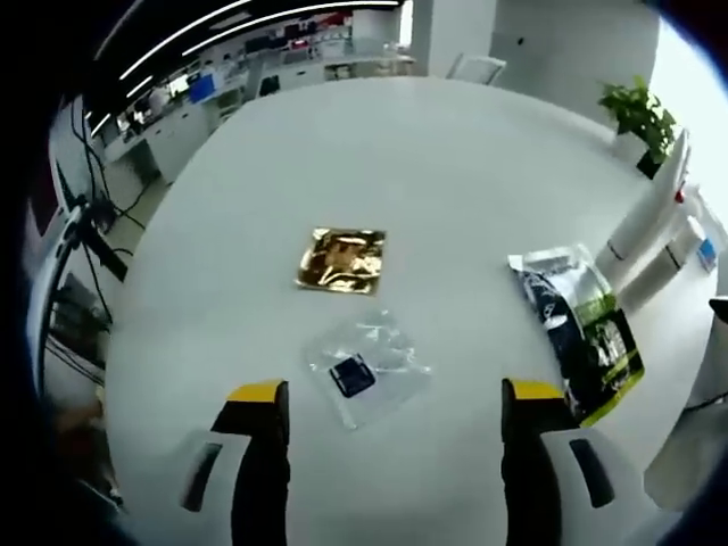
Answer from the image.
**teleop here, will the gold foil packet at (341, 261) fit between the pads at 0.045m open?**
no

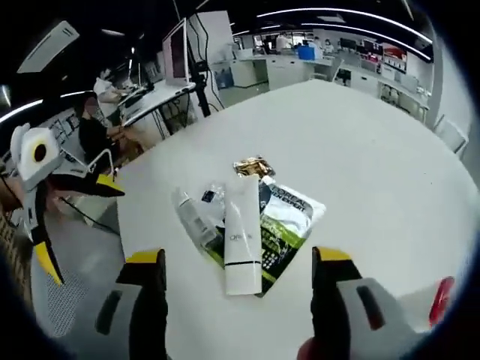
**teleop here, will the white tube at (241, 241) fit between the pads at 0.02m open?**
no

